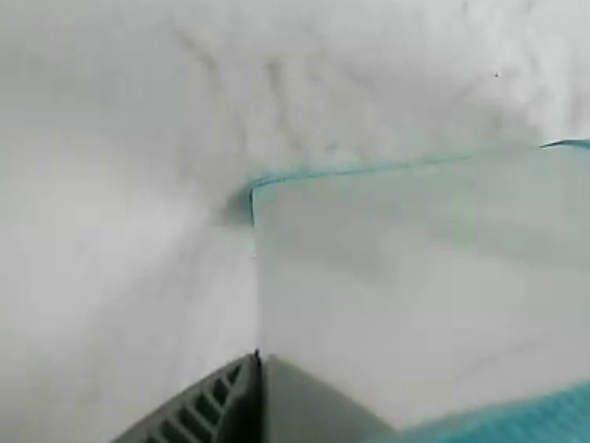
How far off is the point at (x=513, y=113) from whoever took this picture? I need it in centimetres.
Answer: 26.6 centimetres
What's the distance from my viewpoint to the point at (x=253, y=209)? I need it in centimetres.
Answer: 26.7 centimetres
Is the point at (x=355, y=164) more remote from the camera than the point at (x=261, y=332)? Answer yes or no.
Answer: yes
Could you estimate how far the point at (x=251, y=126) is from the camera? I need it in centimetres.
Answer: 26.7 centimetres
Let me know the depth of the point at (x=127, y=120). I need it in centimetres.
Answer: 26.8 centimetres
